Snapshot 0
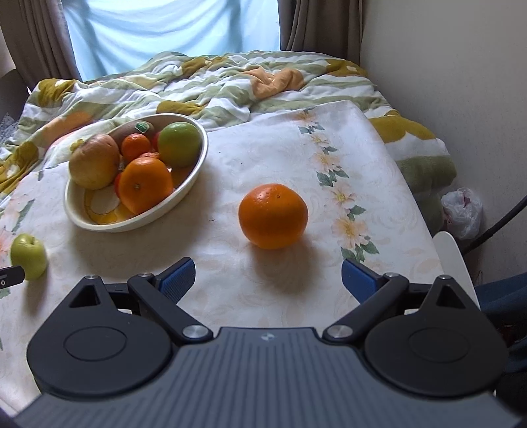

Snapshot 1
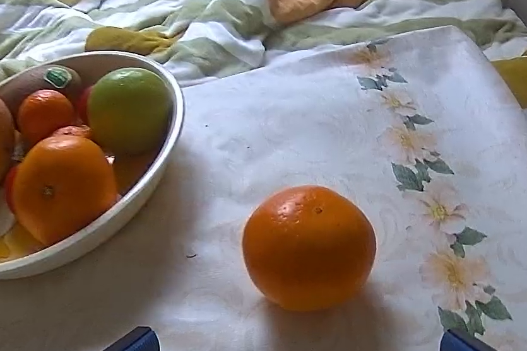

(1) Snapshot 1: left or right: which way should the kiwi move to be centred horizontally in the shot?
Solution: right
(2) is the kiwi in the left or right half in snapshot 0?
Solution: left
